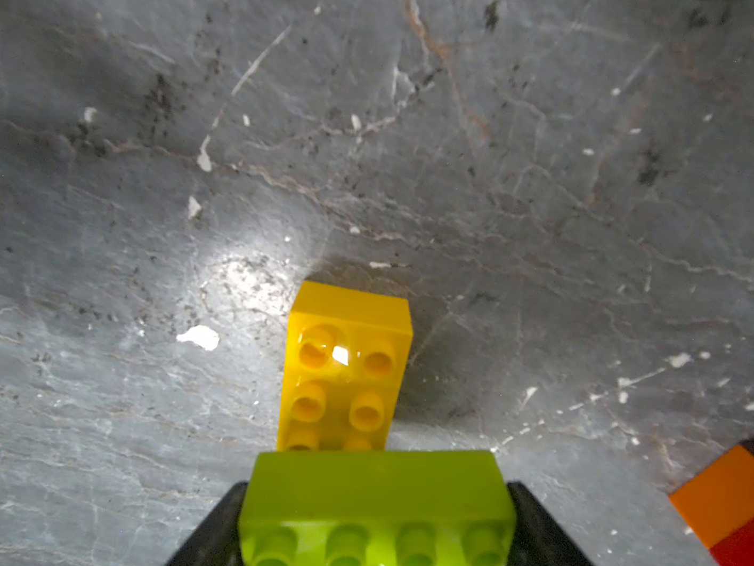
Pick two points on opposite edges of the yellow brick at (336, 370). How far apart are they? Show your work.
Actual size ≈ 3.2 cm
Edge pixels: (284, 365), (403, 377)
Size in the image = √((403 - 284)² + (377 - 365)²) = 120 px
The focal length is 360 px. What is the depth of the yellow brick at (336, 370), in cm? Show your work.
Distance = focal length · actual size / size in the image = 360 · 3.2 / 120 = 9.6 cm
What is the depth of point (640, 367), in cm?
11.8
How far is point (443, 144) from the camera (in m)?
0.091
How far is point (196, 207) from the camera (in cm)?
9.8
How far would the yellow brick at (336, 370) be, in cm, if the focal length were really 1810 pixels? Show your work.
Distance = focal length · actual size / size in the image = 1810 · 3.2 / 120 = 48.3 cm
